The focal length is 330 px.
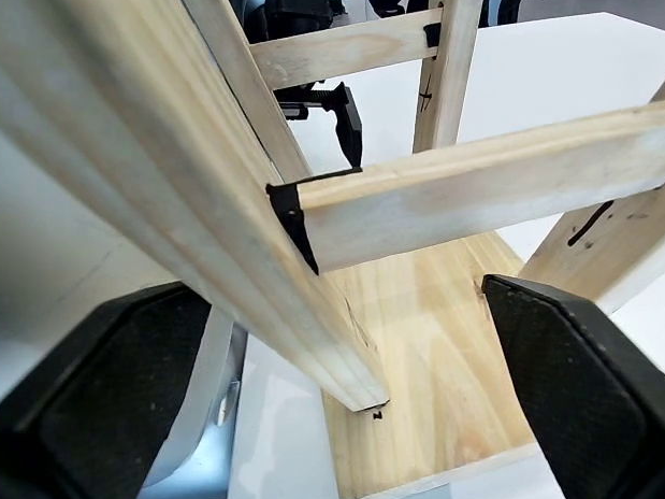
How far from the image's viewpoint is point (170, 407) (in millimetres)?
73

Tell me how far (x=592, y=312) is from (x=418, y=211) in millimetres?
42

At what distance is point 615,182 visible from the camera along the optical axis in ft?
0.280

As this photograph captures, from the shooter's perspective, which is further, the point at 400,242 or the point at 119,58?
the point at 400,242

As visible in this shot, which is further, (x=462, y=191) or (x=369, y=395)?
(x=369, y=395)

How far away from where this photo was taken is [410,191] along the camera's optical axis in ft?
0.249

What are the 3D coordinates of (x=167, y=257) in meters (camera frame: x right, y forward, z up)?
(-0.031, 0.062, -0.002)

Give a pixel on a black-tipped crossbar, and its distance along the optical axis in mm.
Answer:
(468, 193), 82 mm

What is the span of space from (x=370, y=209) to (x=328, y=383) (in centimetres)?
7.3

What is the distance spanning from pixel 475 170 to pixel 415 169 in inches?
0.54

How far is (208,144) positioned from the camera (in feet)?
0.173

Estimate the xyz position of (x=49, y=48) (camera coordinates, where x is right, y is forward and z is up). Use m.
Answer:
(-0.032, 0.039, 0.023)

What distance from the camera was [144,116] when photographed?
52mm

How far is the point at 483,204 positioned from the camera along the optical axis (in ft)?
0.282

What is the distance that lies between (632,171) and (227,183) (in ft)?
0.328

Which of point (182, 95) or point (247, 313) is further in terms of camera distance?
point (247, 313)

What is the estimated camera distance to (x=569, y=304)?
0.215 ft

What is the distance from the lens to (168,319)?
76 mm
